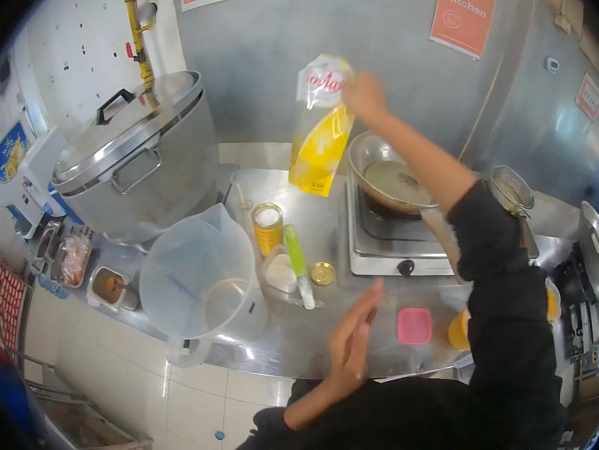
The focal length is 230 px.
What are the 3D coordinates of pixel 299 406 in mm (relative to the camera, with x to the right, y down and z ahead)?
(-5, 261, 256)

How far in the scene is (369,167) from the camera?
0.61 metres

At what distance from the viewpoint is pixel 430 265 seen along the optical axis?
0.54 metres

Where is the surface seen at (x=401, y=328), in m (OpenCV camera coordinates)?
(0.259, 0.264, 0.503)

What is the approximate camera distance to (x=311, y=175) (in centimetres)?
41.9

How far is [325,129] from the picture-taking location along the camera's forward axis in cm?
37.9

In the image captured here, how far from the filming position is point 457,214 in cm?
21.0

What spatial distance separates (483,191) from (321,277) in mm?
478

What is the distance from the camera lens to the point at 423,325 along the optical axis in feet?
1.63

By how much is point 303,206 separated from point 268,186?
0.562 feet

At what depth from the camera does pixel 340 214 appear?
2.617 feet

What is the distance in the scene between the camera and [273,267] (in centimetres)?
54.1

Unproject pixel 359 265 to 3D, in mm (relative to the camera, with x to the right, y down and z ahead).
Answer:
(148, 99, 547)

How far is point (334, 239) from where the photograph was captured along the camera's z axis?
0.78m
